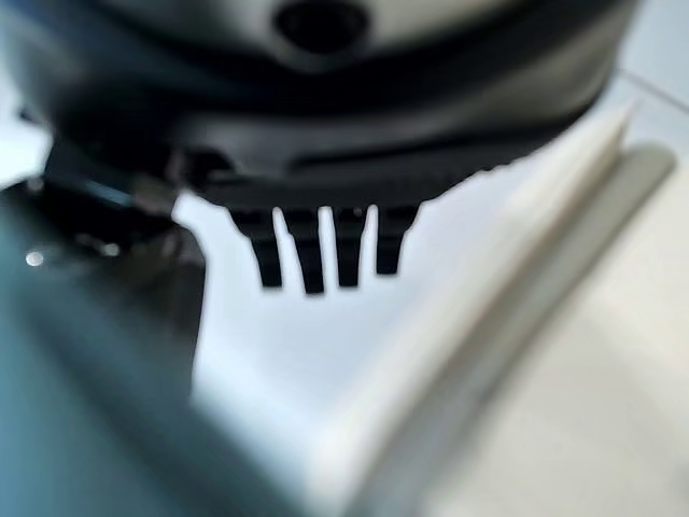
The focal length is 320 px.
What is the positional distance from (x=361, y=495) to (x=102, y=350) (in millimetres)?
303

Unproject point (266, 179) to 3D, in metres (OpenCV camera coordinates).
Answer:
(-0.015, -0.017, 0.061)

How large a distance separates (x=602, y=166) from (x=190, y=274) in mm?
427

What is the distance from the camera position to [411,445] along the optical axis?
0.30m

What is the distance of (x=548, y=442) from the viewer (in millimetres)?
246

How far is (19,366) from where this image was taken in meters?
0.06

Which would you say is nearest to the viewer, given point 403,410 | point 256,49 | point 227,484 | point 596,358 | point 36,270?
point 256,49

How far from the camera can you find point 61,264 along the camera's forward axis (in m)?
0.06

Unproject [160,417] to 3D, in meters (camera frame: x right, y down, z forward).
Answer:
(-0.037, 0.030, 0.065)

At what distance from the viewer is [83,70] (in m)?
0.04

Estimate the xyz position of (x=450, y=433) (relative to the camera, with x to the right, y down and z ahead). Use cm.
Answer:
(9.7, 14.9, 29.5)

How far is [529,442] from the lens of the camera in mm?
256

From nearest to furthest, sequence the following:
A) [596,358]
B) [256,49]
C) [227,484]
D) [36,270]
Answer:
1. [256,49]
2. [36,270]
3. [227,484]
4. [596,358]

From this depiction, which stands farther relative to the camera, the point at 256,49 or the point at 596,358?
the point at 596,358

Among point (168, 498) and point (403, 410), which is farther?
point (403, 410)

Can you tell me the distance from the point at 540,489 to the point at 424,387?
0.11 metres

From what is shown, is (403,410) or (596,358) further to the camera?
(403,410)

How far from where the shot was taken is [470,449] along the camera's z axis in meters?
0.28

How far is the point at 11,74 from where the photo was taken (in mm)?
46

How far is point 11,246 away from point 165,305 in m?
0.03

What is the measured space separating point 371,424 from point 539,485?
14.3 centimetres

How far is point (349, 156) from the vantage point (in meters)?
0.06
